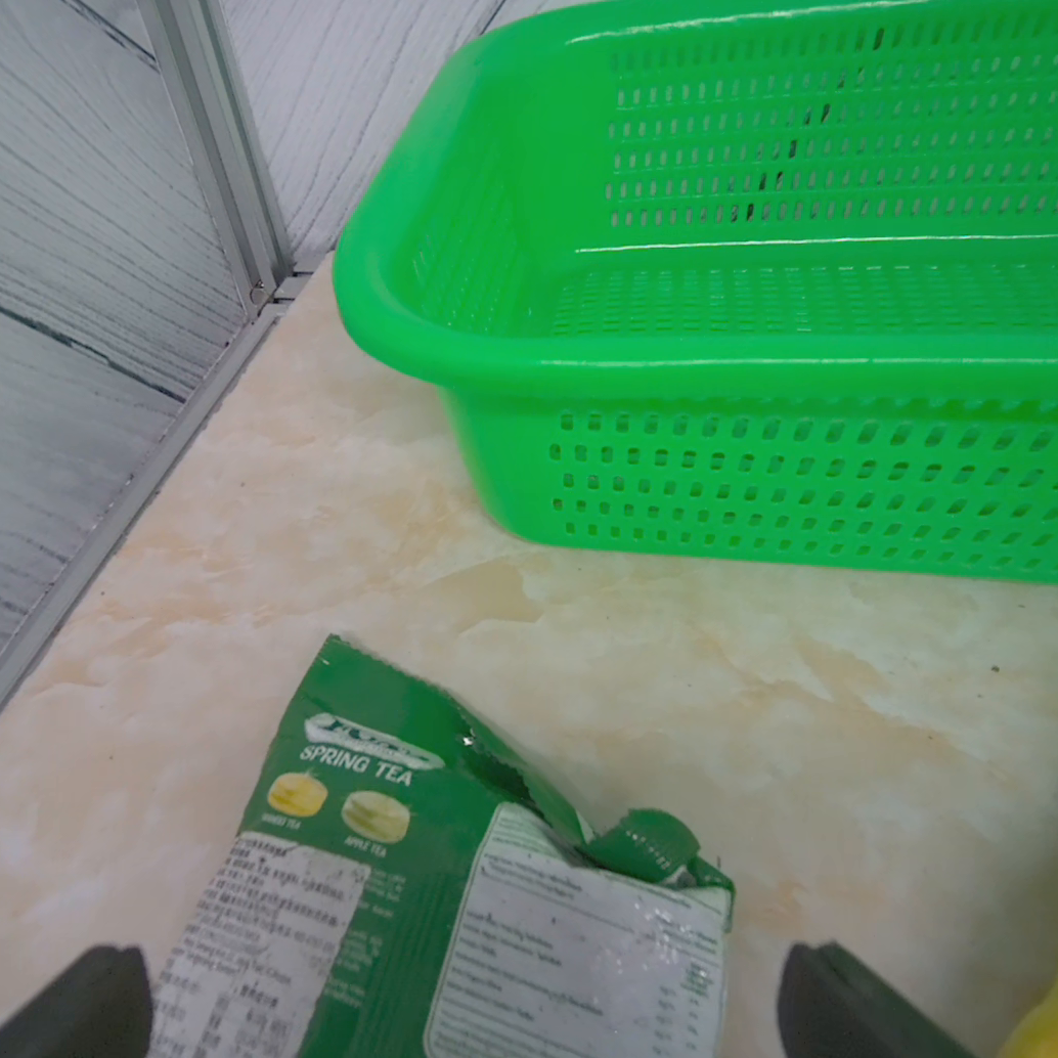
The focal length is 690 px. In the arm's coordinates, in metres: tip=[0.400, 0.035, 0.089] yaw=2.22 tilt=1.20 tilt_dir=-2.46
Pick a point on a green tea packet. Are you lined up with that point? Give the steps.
Green tea packet: at (394, 882)
Going straight down, the gripper lands at: (457, 1023)
Gap right in the image ≈ -0.014 m
Gap up in the image ≈ 0.027 m
Image right, in the arm's axes = (cos(yaw), sin(yaw)) = (cos(2.22), sin(2.22)) = (-0.605, 0.797)
Image up, in the arm's axes = (-sin(yaw), cos(yaw)) = (-0.797, -0.605)
Move = gap right · image right + gap up · image up = -0.014 · (-0.605, 0.797) + 0.027 · (-0.797, -0.605) = (-0.013, -0.027) m
Goal = tip + move = (0.400, 0.035) + (-0.013, -0.027) = (0.387, 0.008) m
Distance to move = √((-0.013)² + (-0.027)²) = 0.030 m
Lined up (within 0.02 m)? 0.030 ≥ 0.02, so no
